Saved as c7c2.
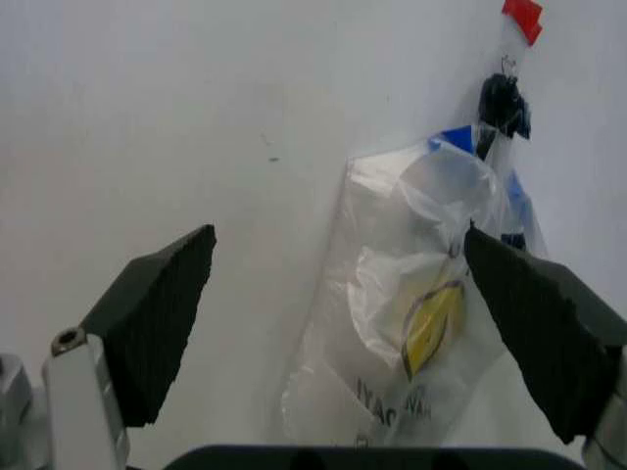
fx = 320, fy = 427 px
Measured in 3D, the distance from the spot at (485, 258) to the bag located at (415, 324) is 0.296 m.
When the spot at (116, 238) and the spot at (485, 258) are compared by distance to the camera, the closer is the spot at (485, 258).
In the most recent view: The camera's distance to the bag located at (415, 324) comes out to 0.390 m.
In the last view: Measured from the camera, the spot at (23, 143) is 0.341 m away.
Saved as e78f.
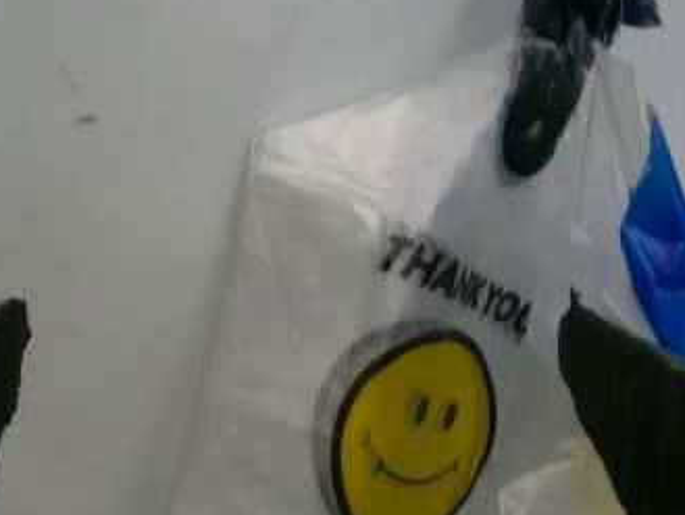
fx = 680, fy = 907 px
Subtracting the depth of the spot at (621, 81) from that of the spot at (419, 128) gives -0.078 m.
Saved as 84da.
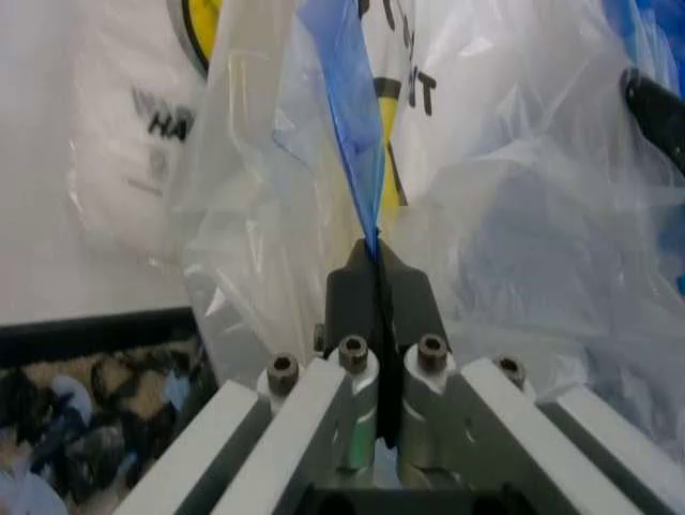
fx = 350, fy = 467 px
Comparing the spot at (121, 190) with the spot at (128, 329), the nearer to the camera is the spot at (121, 190).
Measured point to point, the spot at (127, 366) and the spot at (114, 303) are 0.068 m apart.
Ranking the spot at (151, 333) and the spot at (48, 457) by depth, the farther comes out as the spot at (151, 333).
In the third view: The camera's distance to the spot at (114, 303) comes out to 0.447 m.
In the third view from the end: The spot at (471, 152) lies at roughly 0.372 m from the camera.
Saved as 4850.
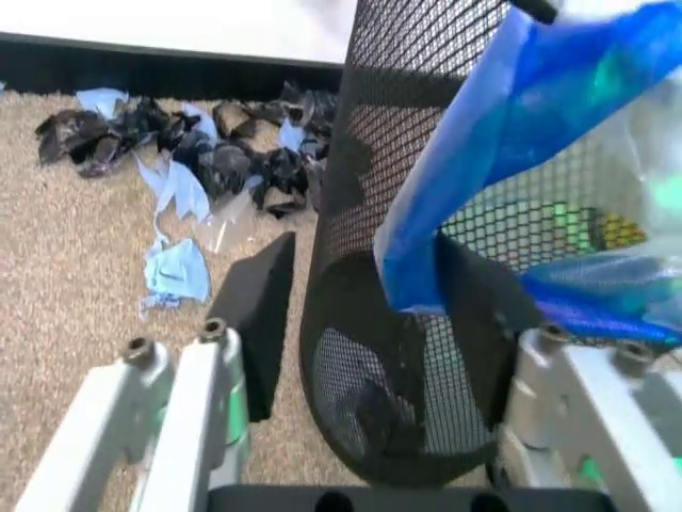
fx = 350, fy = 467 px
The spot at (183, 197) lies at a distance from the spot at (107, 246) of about 0.075 m.
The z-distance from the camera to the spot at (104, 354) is 0.271 m.
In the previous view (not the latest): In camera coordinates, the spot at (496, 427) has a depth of 0.065 m.
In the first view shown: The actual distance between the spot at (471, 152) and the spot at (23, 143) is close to 0.500 m.
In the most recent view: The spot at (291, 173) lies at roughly 0.413 m from the camera.
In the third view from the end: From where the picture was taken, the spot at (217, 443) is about 0.395 m away.
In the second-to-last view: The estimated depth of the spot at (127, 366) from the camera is 0.467 m.
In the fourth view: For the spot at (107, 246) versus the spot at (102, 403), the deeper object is the spot at (107, 246).
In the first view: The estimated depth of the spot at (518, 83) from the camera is 0.405 m.
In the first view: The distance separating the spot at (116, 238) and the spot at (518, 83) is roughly 0.521 m.
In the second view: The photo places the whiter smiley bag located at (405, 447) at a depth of 0.415 m.
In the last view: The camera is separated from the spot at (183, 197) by 0.347 m.
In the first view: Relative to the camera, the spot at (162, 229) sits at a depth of 0.383 m.
